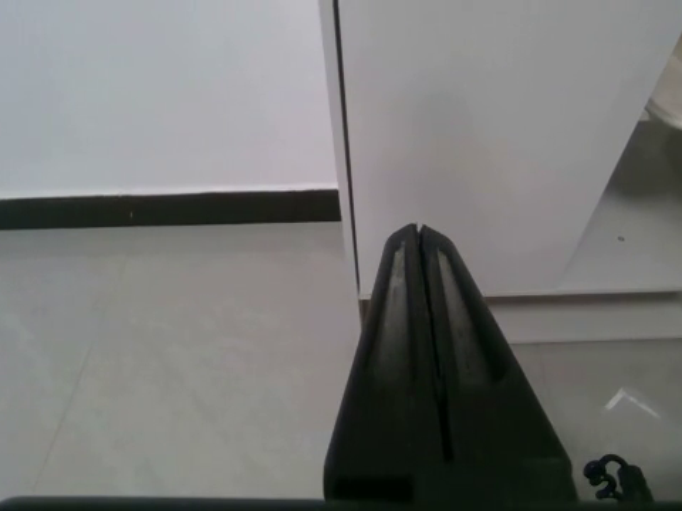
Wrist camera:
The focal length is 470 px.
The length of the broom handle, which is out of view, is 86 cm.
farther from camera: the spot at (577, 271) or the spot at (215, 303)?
spot at (215, 303)
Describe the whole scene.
A black gripper points into an indoor space with a shiny, pale tiled floor. Behind it are a white wall with a black baseboard and a white cabinet-like unit with an open space on the right. A small curly black object is near the bottom right corner.
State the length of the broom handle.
The broom handle is 86 cm long.
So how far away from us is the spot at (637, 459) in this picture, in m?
0.480
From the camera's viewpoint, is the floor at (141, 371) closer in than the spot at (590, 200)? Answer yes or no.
no
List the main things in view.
In view are a black gripper, a pale tiled floor, a white wall with a black baseboard, a white cabinet-like unit, a small curly black object and part of a pale object at the right edge.
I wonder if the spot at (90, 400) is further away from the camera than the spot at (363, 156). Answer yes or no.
yes
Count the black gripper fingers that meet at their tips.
There are two black gripper fingers.
